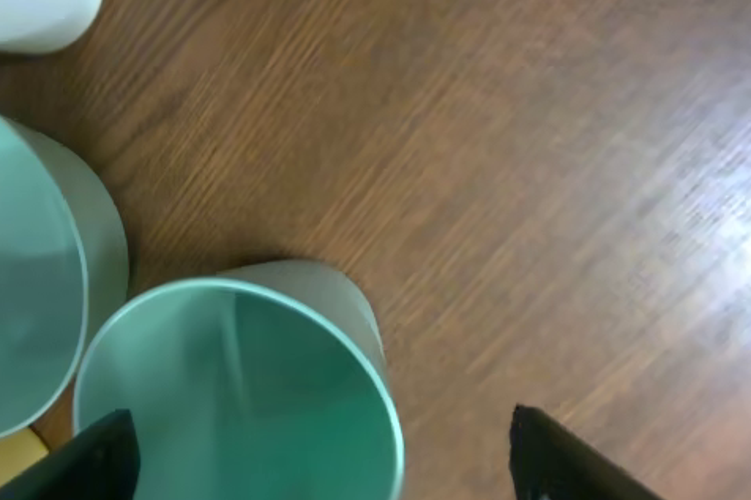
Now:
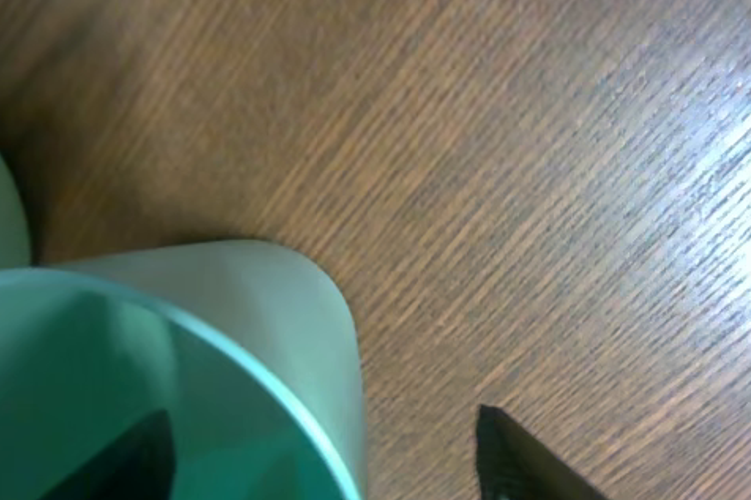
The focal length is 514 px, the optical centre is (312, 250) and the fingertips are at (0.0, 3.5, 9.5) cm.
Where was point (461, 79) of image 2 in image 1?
[454, 145]
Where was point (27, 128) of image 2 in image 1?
[128, 176]
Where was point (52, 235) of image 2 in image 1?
[143, 257]
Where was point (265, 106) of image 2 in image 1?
[311, 162]
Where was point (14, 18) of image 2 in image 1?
[123, 94]
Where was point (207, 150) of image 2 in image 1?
[266, 193]
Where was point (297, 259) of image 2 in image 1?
[336, 273]
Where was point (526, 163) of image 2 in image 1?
[500, 206]
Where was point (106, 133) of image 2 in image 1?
[189, 180]
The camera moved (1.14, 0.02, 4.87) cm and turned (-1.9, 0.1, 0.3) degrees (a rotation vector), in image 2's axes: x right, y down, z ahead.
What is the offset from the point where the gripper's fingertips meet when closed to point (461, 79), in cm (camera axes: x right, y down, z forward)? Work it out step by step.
Same point in image 1: (454, 145)
Lens distortion: small
Corrected for the turn = (454, 145) rotated by (1.9, -0.1, -0.3) degrees = (453, 126)
Disparity in y = 126 - 79 = 47 px
Pixels from centre = 126 - 250 = -124 px
Depth = (focal length · move down - pixels from centre · move ahead) / disparity = (514 · 0.02 - (-124) · 4.87) / 47 = (10.28 - (-603.88)) / 47 = 614.16 / 47 = 13.1 cm
Right of the camera = (x - centre x) · depth / focal length = (461 - 312) · 13.1 / 514 = 3.8 cm
Down from the camera = (y - centre y) · depth / focal length = (79 - 250) · 13.1 / 514 = -4.4 cm
Offset = (right, down, depth) - fingertips = (3.8, -4.4, 13.1) - (0.0, 3.5, 9.5) = (3.8, -7.9, 3.6) cm
Between the fingers? no
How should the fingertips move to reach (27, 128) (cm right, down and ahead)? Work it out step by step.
Same point in image 1: (128, 176)
Lens distortion: small
Corrected for the turn = (128, 176) rotated by (1.9, -0.1, -0.3) degrees = (126, 159)
Disparity in x = 126 - 27 = 99 px
Pixels from centre = 126 - 312 = -186 px
Depth = (focal length · move right - pixels from centre · move ahead) / disparity = (514 · 1.14 - (-186) · 4.87) / 99 = (585.96 - (-905.82)) / 99 = 1491.78 / 99 = 15.1 cm
Right of the camera = (x - centre x) · depth / focal length = (27 - 312) · 15.1 / 514 = -8.4 cm
Down from the camera = (y - centre y) · depth / focal length = (128 - 250) · 15.1 / 514 = -3.6 cm
Offset = (right, down, depth) - fingertips = (-8.4, -3.6, 15.1) - (0.0, 3.5, 9.5) = (-8.4, -7.1, 5.6) cm
Between the fingers? no
